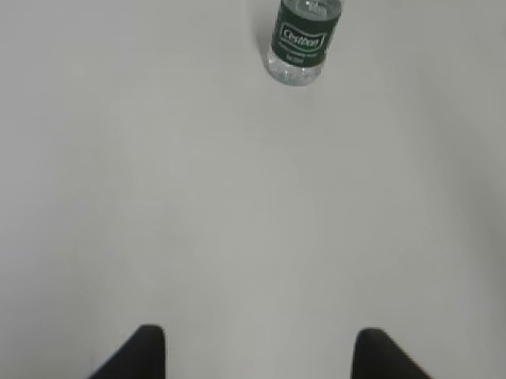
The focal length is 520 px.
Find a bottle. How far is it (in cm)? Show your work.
Pixel: (310, 7)
Opposite edges: (276, 20), (332, 33)
Size in pixels = sqrt((332 - 276)^2 + (33 - 20)^2) = 57 px
Actual size: about 5.4 cm
Depth = focal length * actual size / size in pixels = 520 * 5.4 / 57 = 49.3 cm
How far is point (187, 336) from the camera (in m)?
0.36
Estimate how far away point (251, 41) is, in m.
0.57
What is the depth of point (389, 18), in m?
0.63
